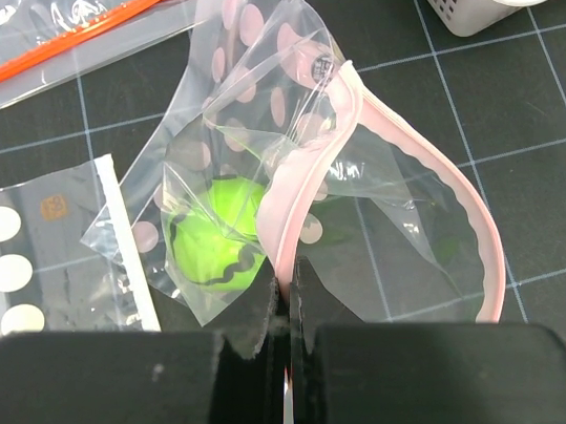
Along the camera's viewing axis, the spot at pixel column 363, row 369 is 3.2 cm out.
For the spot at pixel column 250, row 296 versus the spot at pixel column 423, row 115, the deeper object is the spot at pixel column 423, row 115.
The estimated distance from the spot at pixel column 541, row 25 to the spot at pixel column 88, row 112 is 42.0 cm.
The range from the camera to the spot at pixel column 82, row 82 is 36.5 cm.
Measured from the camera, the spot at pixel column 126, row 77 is 36.6 cm away.
